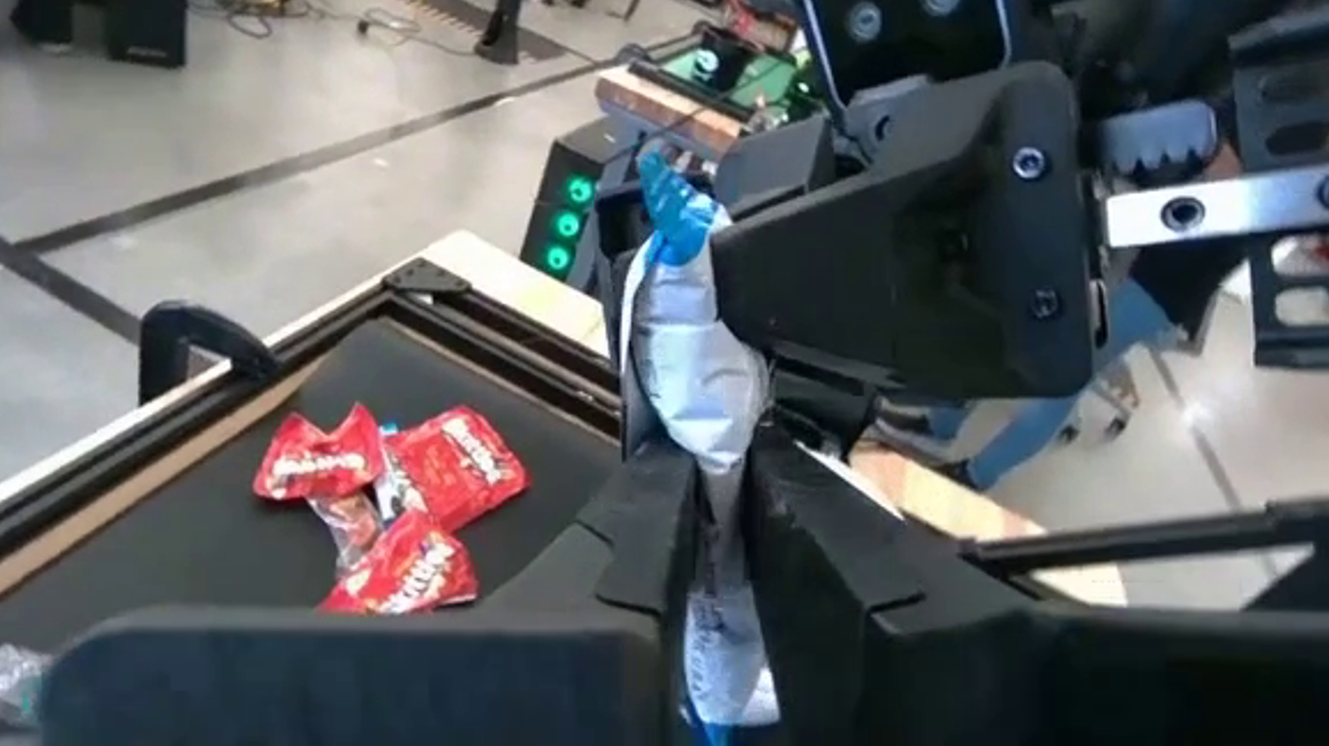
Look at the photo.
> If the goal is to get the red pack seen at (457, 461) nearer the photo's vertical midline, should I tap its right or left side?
Left
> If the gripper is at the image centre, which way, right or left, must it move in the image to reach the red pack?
Left
